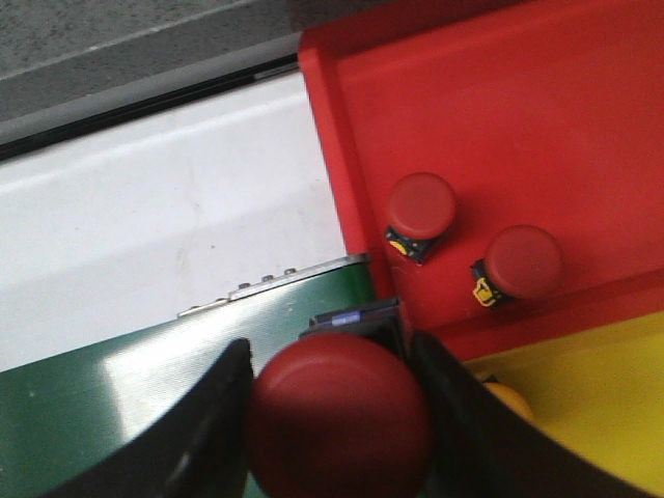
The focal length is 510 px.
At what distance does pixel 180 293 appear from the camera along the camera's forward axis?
0.363m

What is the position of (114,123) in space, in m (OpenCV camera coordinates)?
(-0.170, -0.090, 0.408)

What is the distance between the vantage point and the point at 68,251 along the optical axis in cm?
38.5

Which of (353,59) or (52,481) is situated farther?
(353,59)

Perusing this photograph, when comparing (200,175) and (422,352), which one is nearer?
(422,352)

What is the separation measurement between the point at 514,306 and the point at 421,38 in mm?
203

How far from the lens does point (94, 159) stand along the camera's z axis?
0.401 meters

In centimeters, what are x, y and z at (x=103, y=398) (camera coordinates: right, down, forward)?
(-12.5, 9.0, 28.6)

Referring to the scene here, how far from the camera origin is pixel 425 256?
321 millimetres

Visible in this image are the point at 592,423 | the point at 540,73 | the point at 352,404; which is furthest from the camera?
the point at 540,73

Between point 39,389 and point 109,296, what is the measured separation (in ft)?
0.296

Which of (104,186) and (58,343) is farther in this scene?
(104,186)

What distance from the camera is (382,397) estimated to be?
3.61 inches

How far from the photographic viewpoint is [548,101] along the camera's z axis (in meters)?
0.353

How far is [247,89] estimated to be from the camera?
395 mm

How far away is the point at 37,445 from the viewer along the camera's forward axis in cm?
28.6

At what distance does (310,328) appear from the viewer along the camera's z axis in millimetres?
132

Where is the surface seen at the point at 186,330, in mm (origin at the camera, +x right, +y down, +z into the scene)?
(-79, 52, 286)

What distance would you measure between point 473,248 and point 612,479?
28.1 cm

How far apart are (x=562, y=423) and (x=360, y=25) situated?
28.7 cm

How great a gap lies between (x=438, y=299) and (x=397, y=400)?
0.807 ft

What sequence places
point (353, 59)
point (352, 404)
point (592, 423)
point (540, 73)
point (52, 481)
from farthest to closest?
point (353, 59), point (540, 73), point (592, 423), point (52, 481), point (352, 404)

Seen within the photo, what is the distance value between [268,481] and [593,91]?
35.1 centimetres
